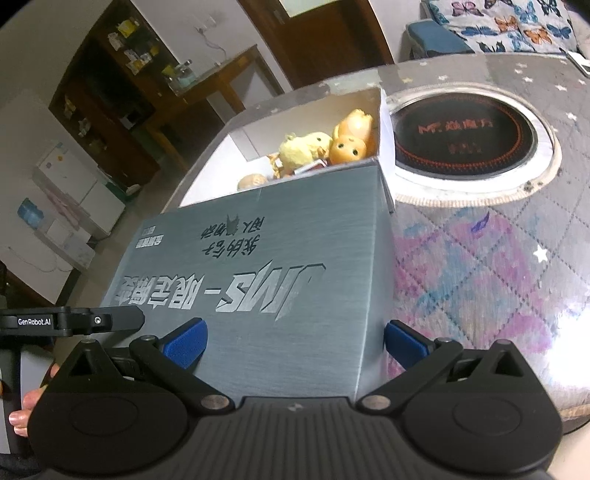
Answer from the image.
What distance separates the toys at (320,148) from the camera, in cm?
32.8
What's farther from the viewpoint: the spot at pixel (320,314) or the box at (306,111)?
box at (306,111)
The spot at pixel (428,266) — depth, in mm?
213
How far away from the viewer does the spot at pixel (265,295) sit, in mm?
143
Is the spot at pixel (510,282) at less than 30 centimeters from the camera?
yes
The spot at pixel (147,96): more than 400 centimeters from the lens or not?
no
